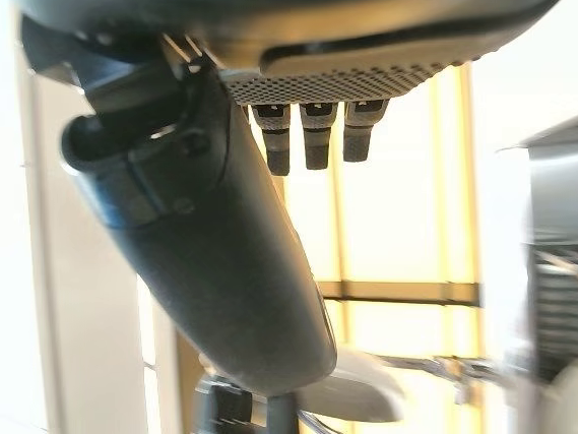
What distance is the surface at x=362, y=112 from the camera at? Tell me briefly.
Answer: Maybe 13.0 cm.
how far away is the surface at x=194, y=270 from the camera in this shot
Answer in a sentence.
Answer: The camera is 6.3 cm from the surface at x=194, y=270.
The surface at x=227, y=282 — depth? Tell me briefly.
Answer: Looks like 6.7 cm.
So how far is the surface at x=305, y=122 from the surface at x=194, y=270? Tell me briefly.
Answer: Somewhere around 10.6 cm.
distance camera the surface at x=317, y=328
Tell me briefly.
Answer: 9.3 cm, roughly.
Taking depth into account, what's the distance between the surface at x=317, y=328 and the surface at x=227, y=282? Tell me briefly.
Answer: Estimated: 3.9 cm.
